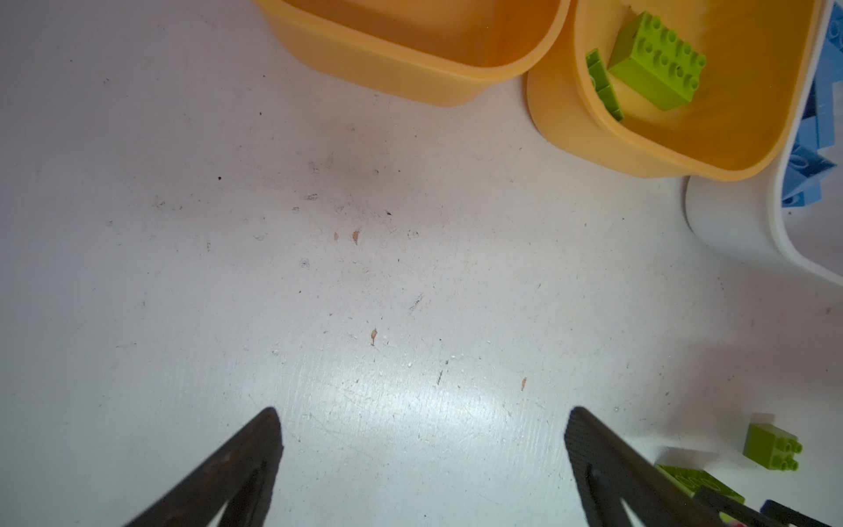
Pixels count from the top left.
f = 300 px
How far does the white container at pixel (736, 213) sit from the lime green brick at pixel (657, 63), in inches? 5
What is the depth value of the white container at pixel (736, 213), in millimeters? 210
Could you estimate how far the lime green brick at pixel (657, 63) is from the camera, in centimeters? 20
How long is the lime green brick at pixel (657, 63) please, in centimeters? 7
